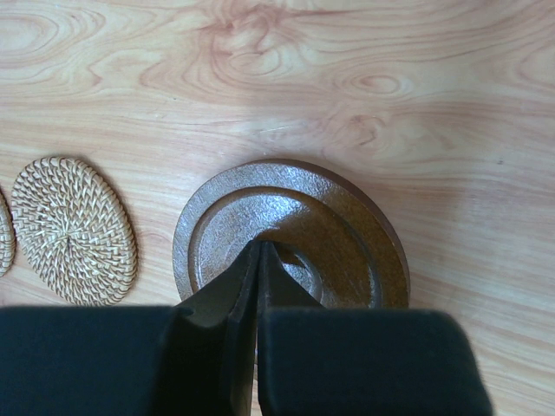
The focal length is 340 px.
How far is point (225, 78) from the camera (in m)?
0.140
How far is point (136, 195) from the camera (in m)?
0.178
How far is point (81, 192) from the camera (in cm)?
18.6
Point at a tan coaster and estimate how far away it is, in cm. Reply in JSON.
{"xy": [74, 233], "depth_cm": 19.9}
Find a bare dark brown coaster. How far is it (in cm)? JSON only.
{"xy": [342, 250], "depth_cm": 13.0}
